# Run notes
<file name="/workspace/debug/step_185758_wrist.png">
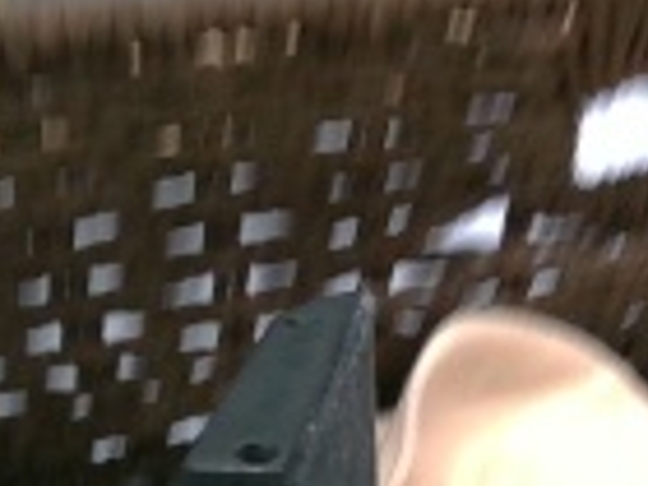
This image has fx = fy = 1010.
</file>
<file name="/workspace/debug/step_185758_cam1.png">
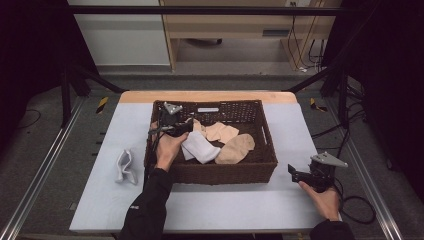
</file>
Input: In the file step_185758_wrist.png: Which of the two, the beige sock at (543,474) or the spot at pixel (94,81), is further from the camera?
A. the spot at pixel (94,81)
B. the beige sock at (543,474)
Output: B
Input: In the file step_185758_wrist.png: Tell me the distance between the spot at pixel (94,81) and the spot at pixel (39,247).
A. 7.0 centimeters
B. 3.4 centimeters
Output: B
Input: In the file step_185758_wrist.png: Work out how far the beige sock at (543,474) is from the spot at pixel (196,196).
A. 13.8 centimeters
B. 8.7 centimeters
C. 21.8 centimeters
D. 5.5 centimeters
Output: B
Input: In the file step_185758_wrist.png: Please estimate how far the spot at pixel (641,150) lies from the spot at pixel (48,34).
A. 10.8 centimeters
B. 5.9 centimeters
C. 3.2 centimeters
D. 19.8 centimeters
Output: A
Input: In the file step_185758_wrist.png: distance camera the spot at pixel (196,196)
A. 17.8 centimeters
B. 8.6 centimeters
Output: A
